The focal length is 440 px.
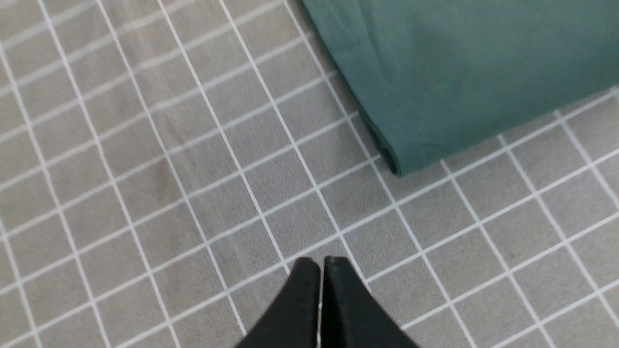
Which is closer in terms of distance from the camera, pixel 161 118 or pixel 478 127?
pixel 478 127

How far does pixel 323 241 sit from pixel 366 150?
78 mm

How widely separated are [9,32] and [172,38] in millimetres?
147

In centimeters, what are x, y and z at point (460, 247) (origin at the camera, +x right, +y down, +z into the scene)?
(10.9, 5.0, 32.1)

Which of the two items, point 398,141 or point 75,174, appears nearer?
point 398,141

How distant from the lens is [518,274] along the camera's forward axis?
31.5 centimetres

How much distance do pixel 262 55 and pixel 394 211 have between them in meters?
0.166

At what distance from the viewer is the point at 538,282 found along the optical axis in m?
0.313

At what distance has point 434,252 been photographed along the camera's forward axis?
322mm

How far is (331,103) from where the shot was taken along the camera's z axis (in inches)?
13.73

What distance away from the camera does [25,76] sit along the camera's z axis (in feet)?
1.219

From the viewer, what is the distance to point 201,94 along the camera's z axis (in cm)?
35.8

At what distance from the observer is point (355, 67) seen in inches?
13.75

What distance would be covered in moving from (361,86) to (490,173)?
11.8cm

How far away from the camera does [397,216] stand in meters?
0.328

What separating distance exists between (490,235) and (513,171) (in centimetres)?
5.2

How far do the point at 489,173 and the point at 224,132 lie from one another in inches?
8.18

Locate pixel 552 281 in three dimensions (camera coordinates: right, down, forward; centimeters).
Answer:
(17.2, 7.3, 31.2)

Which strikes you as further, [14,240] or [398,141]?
[14,240]

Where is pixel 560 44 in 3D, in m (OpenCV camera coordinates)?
(0.177, -0.096, 0.311)

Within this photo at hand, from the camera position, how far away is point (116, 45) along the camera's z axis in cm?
37.0
